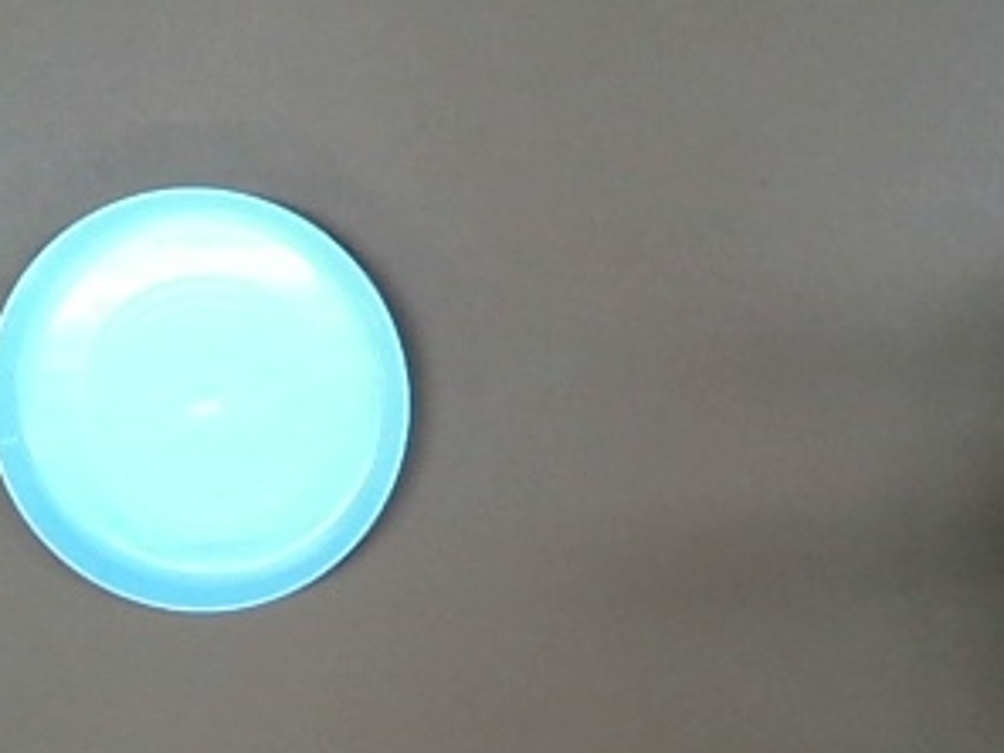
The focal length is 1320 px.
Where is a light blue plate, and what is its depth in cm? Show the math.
Location: (195, 357)
Opposite edges: (198, 191), (198, 612)
Size in the image = 612 − 191 = 421 px
Real size ≈ 18.6 cm
Distance = focal length × real size ÷ size in the image = 1320 × 18.6 ÷ 421 = 58.3 cm
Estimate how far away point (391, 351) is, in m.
0.571
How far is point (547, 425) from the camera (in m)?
0.593
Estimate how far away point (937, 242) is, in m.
0.582
